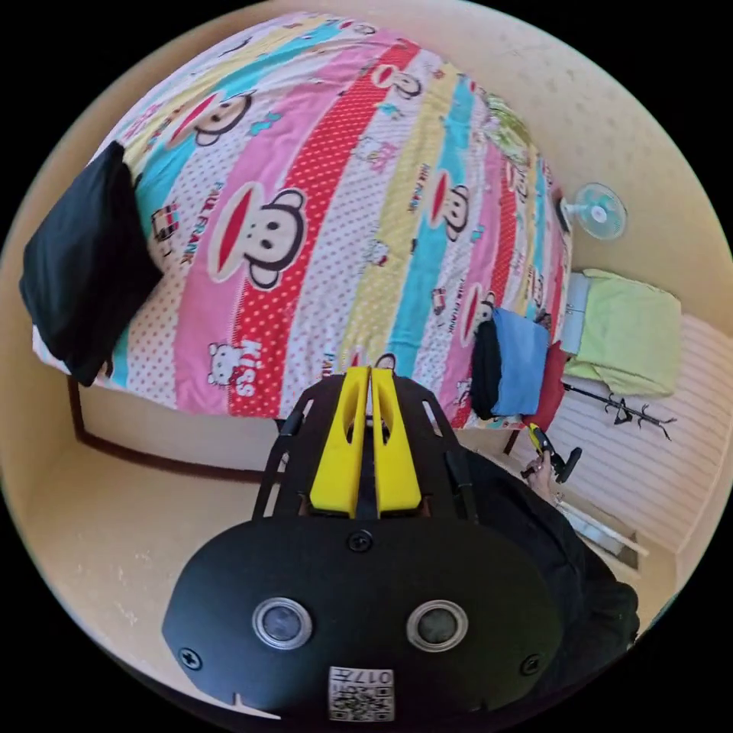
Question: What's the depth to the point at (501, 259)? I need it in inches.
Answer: about 21.4 inches

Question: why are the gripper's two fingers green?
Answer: they're actually yellow

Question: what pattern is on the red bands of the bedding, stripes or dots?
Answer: dots

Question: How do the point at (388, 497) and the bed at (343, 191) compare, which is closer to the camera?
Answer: the point at (388, 497)

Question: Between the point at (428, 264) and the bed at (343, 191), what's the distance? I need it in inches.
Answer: about 9.5 inches

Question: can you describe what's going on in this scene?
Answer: a gripper with its jaws together is held in front of a bed with a colorful cartoon monkey cover. some dark and blue folded clothes are lying on the bed, and there's a fan off to the side. a person's arm in a dark sleeve is visible too, holding another black and yellow device.

